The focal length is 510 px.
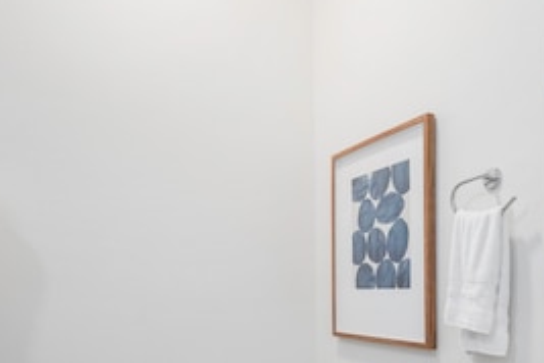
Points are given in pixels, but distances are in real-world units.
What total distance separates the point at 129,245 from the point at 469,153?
46.4 inches

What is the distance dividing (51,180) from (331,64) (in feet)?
3.74

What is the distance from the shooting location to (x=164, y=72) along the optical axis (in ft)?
6.63

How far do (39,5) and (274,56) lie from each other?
2.78 ft

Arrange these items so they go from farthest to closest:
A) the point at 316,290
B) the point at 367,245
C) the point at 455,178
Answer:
the point at 316,290 > the point at 367,245 > the point at 455,178

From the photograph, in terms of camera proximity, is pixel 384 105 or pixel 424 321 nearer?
pixel 424 321

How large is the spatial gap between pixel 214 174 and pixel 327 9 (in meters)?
0.83

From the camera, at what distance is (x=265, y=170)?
2125 millimetres

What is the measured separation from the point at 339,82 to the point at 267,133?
344mm

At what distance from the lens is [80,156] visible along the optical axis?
6.06ft

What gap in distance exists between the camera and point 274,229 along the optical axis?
209 centimetres

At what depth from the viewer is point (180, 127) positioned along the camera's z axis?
200 centimetres

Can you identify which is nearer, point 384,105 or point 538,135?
point 538,135

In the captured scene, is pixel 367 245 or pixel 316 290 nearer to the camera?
pixel 367 245

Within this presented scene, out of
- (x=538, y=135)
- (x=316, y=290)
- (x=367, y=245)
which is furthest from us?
(x=316, y=290)

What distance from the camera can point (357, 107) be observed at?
196 cm

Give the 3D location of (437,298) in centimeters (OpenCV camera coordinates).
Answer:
(50, 36, 146)

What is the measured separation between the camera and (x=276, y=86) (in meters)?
2.21

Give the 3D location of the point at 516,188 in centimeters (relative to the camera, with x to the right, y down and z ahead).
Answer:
(62, 2, 126)

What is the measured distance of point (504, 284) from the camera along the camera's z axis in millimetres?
1200

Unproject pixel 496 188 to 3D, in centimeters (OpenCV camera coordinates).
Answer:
(59, 3, 132)

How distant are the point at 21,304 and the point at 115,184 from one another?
505mm

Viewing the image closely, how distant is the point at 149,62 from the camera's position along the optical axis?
2.01 m
